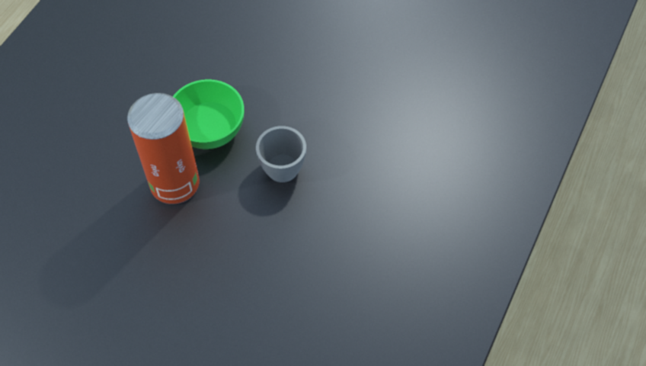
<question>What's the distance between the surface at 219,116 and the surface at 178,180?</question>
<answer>4.7 inches</answer>
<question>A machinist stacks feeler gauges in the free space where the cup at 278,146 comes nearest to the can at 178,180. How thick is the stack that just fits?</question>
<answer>2.5 inches</answer>
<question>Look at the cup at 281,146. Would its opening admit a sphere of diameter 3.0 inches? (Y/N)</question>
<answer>N</answer>
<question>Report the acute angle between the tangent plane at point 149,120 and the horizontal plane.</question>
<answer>0°</answer>
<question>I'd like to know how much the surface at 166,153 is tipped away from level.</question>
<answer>90°</answer>
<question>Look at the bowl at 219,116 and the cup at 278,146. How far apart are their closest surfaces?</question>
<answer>1.2 inches</answer>
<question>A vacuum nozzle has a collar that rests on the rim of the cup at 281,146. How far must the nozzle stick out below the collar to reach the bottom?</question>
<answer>1.6 inches</answer>
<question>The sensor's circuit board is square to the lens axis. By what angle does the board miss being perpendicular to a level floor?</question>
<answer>60°</answer>
